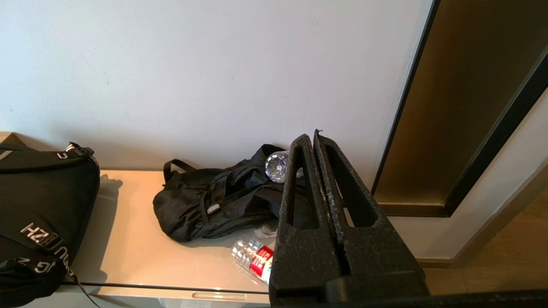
is the spot at 328,174 nearer to camera compared to the crumpled black bag at pixel 209,205
Yep.
is the spot at 492,131 nearer to camera compared to the spot at 495,195
Yep.
is the spot at 96,244 nearer to camera compared to the spot at 365,170
Yep.
Quick one: depth of the spot at 194,122 (mm)? Reply in plain English.
The spot at 194,122 sits 734 mm from the camera.
What's the camera's distance to the spot at 125,226 (mm)? Reply in plain English.
The depth at the spot at 125,226 is 741 mm.
How far is the spot at 365,170 away from the crumpled black bag at pixel 209,205 (mm)? Reply in plain English.
The straight-line distance between the spot at 365,170 and the crumpled black bag at pixel 209,205 is 473 mm.
